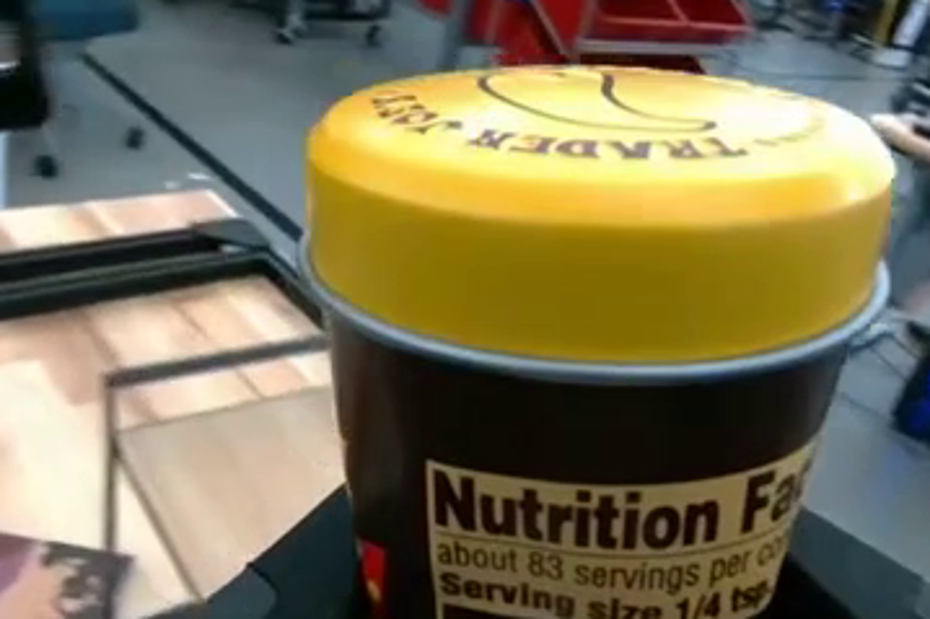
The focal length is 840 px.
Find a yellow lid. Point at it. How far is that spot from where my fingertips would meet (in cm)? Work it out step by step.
Where the fingertips would meet: pixel (562, 501), depth ~ 10.9 cm
Yellow lid: pixel (576, 213), depth ~ 5.1 cm
Forward = object depth - fingertip depth = 5.1 - 10.9 = -5.8 cm
Right of the fingertips ~ -0.5 cm
Down from the fingertips ~ -2.7 cm
Distance = sqrt(forward**2 + right**2 + down**2) = sqrt((-5.8)**2 + (-0.5)**2 + (-2.7)**2) = 6.4 cm
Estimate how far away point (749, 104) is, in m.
0.07
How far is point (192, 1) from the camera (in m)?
4.17
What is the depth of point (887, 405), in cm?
251.1
